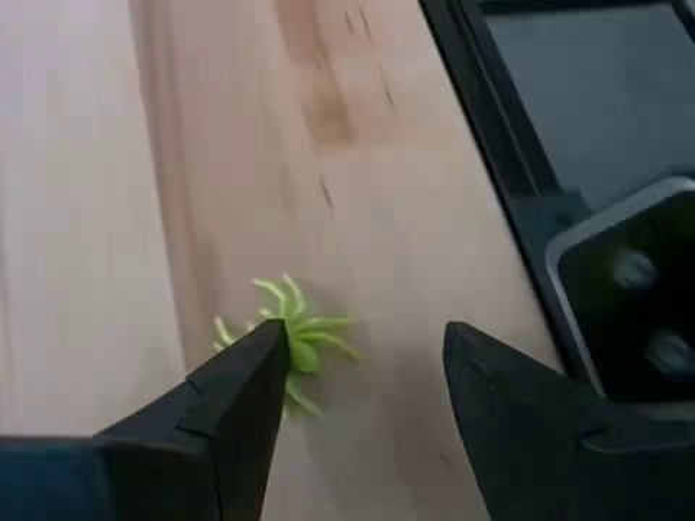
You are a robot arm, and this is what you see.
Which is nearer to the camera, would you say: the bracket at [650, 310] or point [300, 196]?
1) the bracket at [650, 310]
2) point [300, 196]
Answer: 1) the bracket at [650, 310]
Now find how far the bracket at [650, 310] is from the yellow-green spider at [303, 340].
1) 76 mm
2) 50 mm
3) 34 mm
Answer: 1) 76 mm
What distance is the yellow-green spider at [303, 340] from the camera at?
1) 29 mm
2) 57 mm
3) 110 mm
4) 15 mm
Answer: 3) 110 mm
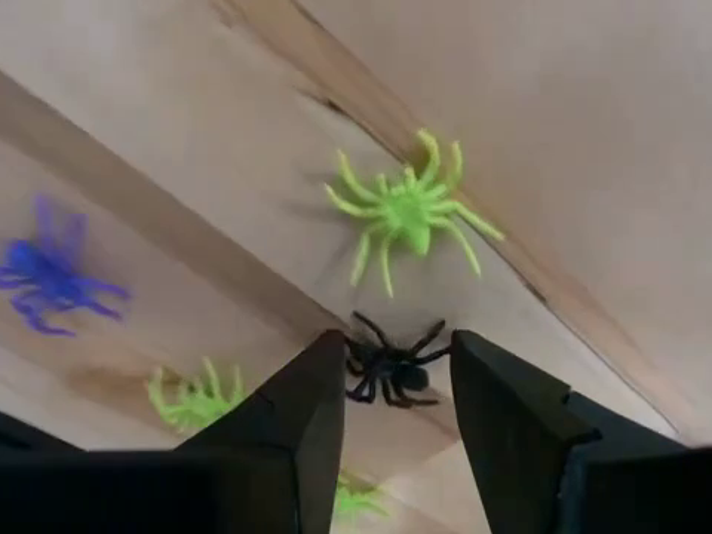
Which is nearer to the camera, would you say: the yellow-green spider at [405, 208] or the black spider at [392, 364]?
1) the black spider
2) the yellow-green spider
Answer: 2) the yellow-green spider
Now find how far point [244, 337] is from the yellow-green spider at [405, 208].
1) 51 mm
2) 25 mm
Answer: 1) 51 mm
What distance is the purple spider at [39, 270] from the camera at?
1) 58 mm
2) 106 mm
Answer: 2) 106 mm
